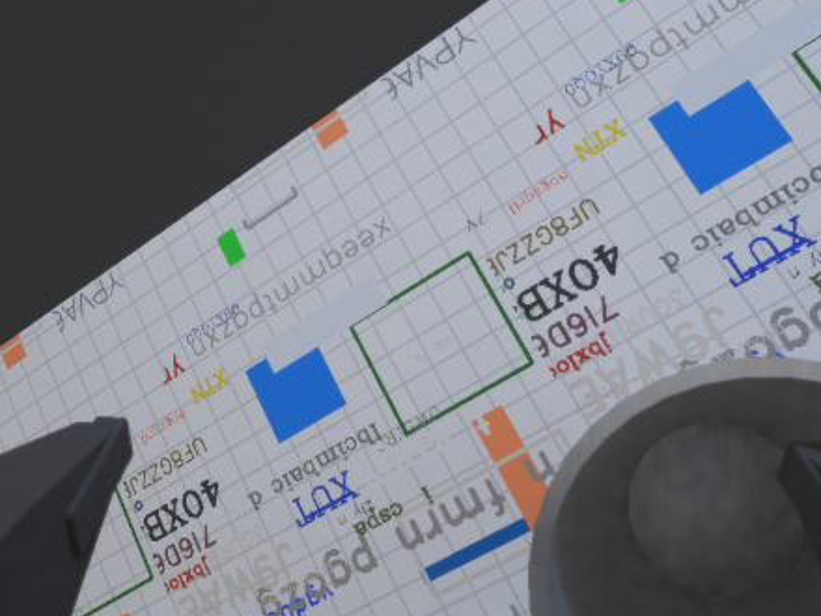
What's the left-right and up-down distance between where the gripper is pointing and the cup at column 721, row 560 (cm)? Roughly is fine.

right by 8, down by 8

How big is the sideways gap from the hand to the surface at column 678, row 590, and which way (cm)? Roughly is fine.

right by 6

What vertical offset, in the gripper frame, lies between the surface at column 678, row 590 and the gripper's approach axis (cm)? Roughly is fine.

down by 8

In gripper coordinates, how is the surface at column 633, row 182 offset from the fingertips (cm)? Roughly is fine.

right by 6, up by 1, forward by 12

